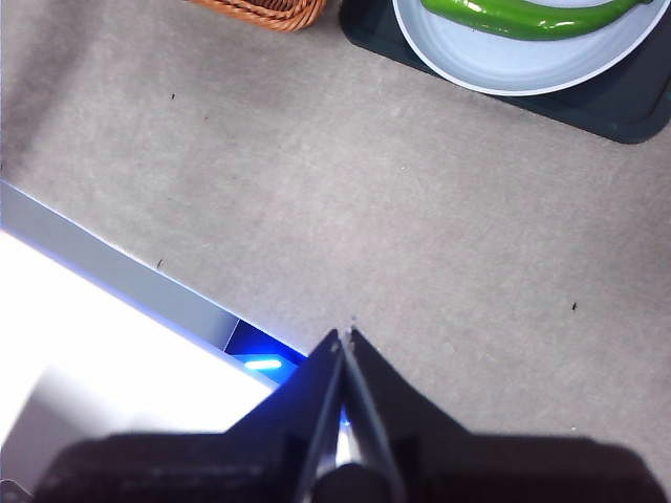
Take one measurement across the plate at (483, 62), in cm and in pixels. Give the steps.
Actual size ≈ 14.9 cm
Opposite edges: (412, 47), (634, 47)
Size in the image = 634 - 412 = 222 px
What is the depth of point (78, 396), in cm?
42.5
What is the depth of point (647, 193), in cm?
33.3
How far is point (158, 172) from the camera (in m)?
0.440
